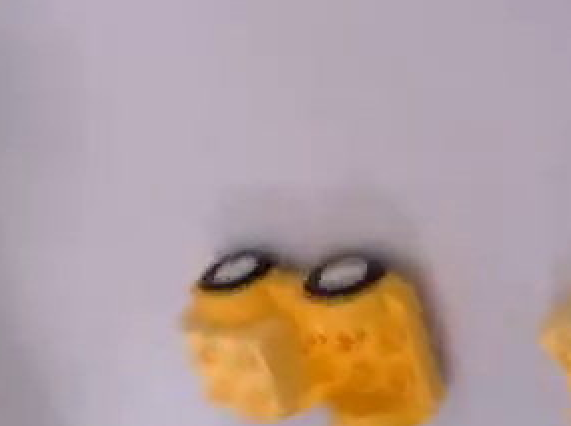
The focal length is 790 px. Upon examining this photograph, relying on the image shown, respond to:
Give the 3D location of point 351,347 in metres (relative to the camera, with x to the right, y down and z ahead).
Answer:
(0.022, 0.045, 0.268)

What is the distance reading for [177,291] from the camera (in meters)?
0.342

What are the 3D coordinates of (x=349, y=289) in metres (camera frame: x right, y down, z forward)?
(0.021, 0.024, 0.259)

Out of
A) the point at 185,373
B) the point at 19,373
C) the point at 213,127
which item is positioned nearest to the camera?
the point at 213,127

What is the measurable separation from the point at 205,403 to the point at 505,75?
21.8 cm

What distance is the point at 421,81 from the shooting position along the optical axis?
235mm

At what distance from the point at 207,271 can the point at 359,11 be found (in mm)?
117

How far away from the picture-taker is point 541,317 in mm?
250

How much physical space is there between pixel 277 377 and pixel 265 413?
16 mm

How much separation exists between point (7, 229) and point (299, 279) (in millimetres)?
190

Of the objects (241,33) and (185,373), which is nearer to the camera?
(241,33)

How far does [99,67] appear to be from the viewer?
308 mm

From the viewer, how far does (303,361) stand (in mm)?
285

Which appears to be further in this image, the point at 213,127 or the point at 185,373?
the point at 185,373

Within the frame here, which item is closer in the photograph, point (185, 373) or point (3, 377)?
point (185, 373)

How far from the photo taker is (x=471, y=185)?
24.2 cm

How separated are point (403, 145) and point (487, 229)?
0.036 meters

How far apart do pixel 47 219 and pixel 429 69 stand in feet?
0.708

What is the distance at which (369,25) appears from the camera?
23.6 centimetres

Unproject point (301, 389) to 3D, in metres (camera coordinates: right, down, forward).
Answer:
(0.005, 0.063, 0.286)

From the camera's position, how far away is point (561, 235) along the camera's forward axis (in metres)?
0.233

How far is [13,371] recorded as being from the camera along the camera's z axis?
1.514 feet

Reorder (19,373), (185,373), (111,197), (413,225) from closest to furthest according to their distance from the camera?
(413,225) < (111,197) < (185,373) < (19,373)
